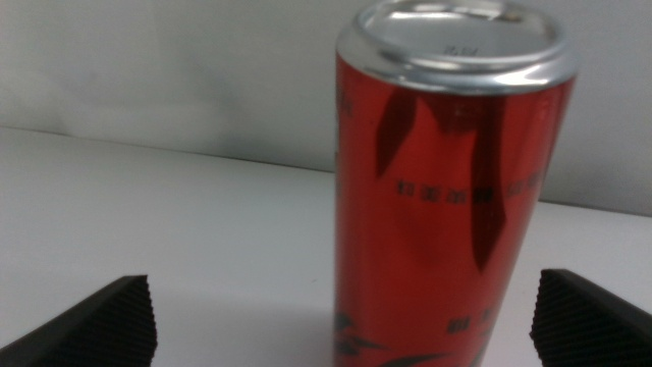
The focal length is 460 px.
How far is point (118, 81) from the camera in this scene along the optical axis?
322 millimetres

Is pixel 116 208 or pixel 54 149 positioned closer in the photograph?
pixel 116 208

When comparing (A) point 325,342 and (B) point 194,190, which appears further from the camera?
(B) point 194,190

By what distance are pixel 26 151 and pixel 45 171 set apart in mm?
35

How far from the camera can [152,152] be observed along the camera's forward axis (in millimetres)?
332

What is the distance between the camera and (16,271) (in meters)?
0.24

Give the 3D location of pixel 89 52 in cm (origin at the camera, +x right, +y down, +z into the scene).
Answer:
(-15.5, -9.0, 31.2)

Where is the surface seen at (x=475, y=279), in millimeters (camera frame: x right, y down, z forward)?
(48, 29, 142)

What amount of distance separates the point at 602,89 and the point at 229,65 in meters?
0.23

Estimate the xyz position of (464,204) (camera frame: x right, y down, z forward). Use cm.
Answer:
(3.9, 0.5, 12.5)

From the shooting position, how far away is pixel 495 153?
12.0 cm

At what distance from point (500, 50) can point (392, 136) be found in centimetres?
6.3

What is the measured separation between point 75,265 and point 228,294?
85 millimetres

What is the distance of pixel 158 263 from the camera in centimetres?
24.3

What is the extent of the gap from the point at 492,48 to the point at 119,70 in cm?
25.4

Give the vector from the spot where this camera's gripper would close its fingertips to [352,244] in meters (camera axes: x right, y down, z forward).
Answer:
(0.003, -0.013, 0.028)

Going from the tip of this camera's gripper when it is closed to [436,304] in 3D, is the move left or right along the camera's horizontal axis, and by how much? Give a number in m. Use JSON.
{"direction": "right", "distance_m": 0.029}

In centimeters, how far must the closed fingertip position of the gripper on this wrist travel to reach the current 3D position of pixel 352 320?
4.7

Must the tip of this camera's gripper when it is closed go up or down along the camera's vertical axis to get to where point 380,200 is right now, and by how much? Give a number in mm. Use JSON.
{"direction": "up", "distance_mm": 28}

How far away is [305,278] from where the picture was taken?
0.773ft

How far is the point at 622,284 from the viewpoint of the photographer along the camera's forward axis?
9.18 inches

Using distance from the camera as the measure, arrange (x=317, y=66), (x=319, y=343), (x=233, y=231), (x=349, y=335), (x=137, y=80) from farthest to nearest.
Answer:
(x=137, y=80) > (x=317, y=66) > (x=233, y=231) > (x=319, y=343) > (x=349, y=335)

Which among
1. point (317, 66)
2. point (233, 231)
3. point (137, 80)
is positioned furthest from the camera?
point (137, 80)

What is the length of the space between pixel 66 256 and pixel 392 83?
0.21 meters

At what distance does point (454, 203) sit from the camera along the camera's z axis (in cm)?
12.5

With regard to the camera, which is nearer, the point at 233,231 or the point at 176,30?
the point at 233,231

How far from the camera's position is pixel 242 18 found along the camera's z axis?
0.28 metres
